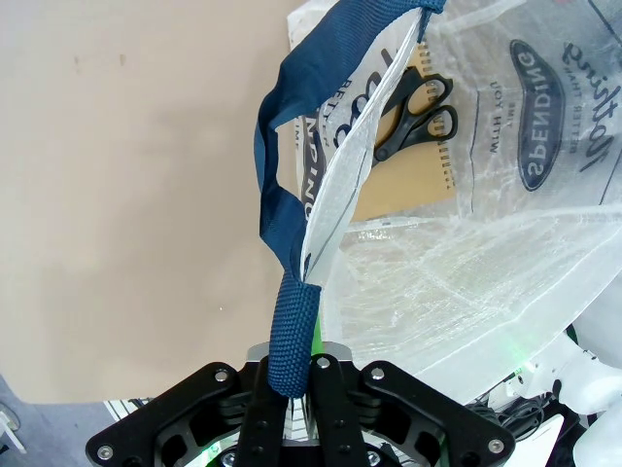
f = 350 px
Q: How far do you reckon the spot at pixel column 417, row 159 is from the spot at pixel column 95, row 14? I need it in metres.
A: 0.391 m
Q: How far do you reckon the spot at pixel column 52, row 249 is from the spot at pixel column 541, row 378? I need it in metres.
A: 0.867 m
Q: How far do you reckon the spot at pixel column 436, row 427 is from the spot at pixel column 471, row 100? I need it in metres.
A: 0.387 m
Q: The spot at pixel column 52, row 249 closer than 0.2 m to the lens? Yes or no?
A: no
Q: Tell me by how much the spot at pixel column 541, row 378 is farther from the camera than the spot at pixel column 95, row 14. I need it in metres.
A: 0.311 m
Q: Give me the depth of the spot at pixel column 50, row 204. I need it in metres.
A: 0.320 m
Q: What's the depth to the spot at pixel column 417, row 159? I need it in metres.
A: 0.366 m
